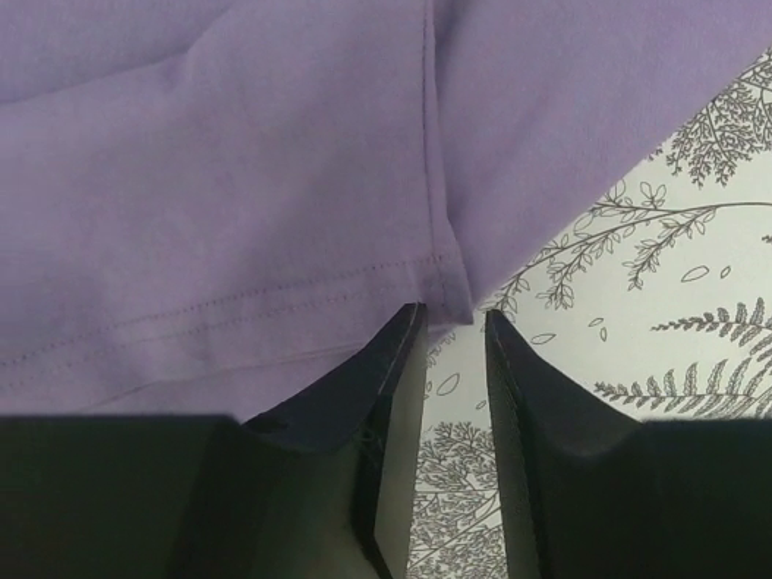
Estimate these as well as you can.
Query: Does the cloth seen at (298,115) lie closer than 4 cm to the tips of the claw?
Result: Nope
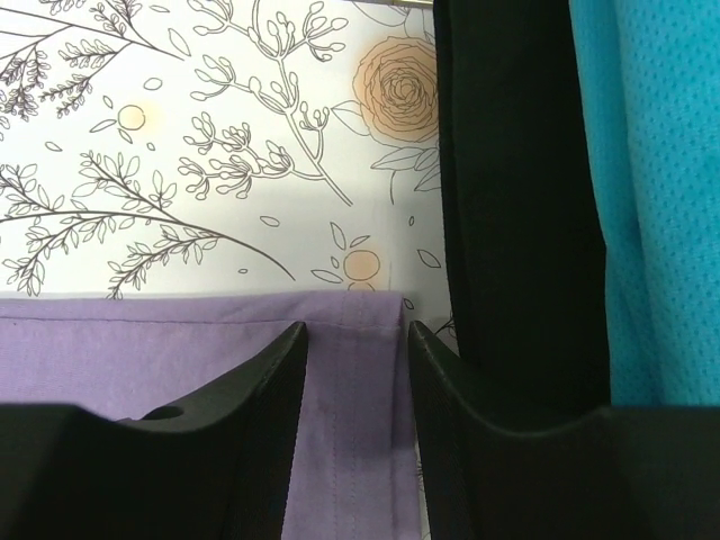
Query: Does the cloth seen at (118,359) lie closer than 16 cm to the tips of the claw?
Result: Yep
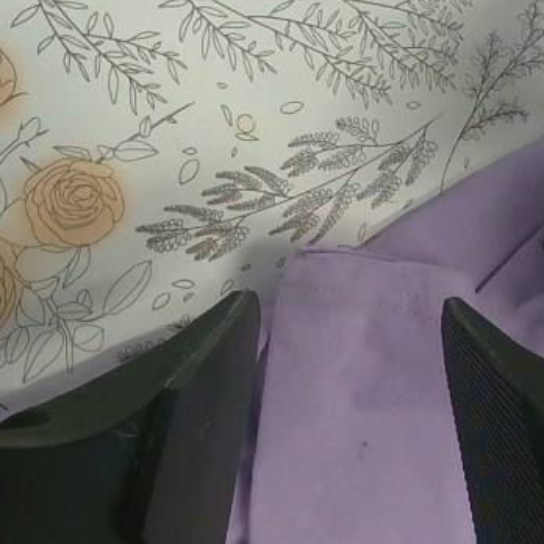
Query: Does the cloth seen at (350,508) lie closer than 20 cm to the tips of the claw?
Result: Yep
